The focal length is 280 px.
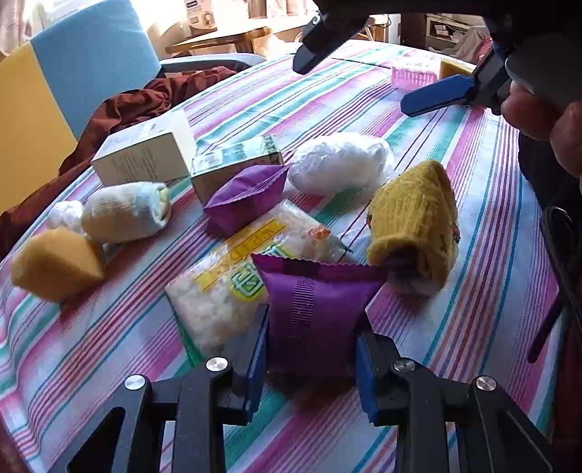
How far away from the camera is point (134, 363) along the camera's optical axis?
134 millimetres

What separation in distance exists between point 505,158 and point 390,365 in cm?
25.1

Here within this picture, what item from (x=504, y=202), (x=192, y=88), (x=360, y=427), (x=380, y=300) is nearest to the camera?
(x=360, y=427)

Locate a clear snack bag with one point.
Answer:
[239,280]

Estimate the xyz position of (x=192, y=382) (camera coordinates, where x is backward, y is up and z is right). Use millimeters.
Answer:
(-68, -42, -29)

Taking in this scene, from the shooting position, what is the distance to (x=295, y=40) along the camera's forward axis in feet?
3.011

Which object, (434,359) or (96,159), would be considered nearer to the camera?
(434,359)

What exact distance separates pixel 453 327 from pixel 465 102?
0.136 meters

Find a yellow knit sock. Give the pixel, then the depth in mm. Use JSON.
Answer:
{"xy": [419, 222], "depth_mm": 110}

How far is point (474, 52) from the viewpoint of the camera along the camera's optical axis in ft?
4.328

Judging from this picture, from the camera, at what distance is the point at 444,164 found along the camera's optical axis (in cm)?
20.6

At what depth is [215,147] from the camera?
0.274 m

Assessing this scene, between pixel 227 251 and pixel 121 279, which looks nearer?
pixel 227 251

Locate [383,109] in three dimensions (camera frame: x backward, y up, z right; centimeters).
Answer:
(-28.6, 15.0, 10.6)

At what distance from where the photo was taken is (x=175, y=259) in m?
0.183

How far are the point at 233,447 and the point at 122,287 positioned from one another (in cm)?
13.3

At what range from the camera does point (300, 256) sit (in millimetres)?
145

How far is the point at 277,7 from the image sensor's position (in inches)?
44.84

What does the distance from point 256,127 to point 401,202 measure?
0.219 meters
